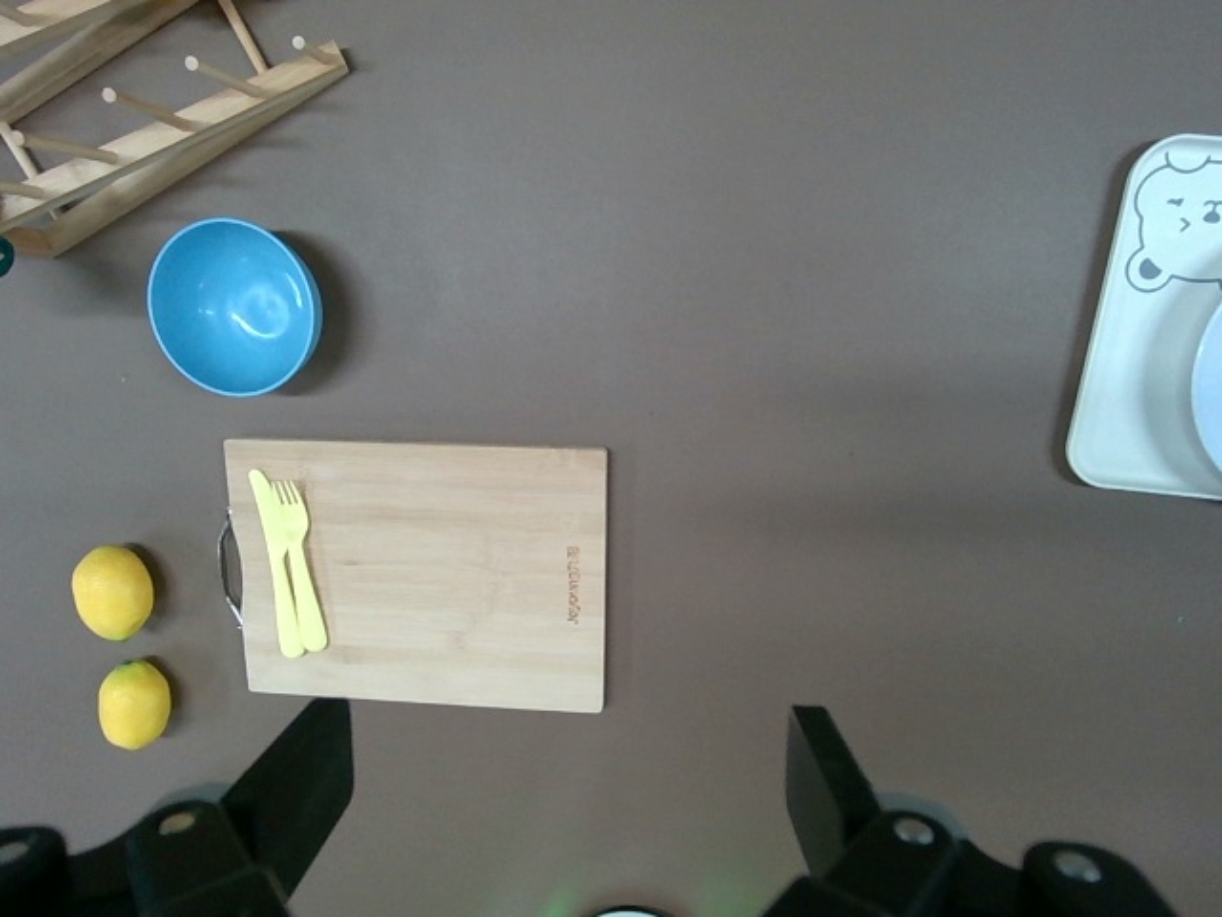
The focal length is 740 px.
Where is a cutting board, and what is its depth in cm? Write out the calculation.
Location: (461, 574)
Endpoints: (242, 572), (606, 581)
Apparent size = √((606 - 242)² + (581 - 572)²) = 364 px
True size ≈ 32.7 cm
Distance = focal length × true size / apparent size = 740 × 32.7 / 364 = 66.5 cm
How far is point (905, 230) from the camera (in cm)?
57.1
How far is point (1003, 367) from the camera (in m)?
0.59
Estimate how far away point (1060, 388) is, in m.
0.59
